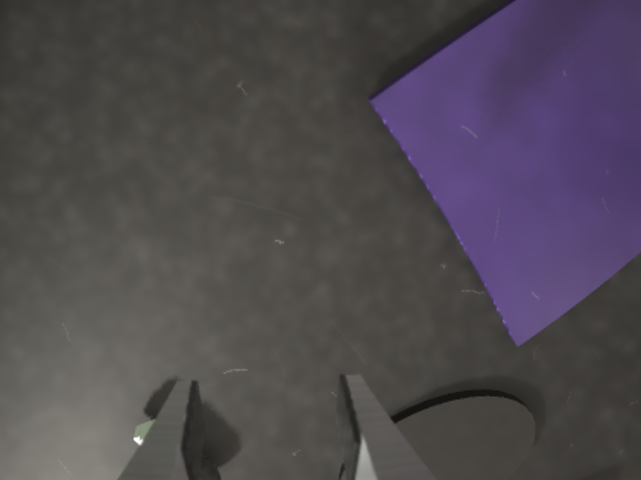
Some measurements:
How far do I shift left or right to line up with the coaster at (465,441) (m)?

right: 0.085

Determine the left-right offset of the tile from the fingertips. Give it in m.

right: 0.083

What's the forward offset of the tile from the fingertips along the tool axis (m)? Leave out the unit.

0.032

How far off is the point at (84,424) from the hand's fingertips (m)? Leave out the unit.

0.100

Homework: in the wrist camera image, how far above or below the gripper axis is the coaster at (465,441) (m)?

down: 0.067

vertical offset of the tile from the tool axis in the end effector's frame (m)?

up: 0.062

